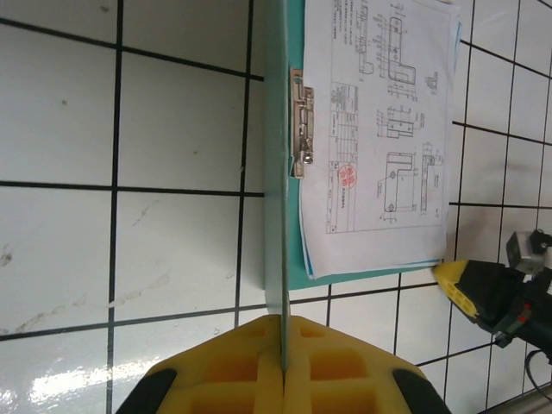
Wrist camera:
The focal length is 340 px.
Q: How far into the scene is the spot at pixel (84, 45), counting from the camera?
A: About 228mm.
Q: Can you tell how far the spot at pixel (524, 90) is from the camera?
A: It's roughly 489mm from the lens.
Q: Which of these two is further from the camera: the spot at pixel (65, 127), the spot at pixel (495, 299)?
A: The spot at pixel (495, 299) is farther.
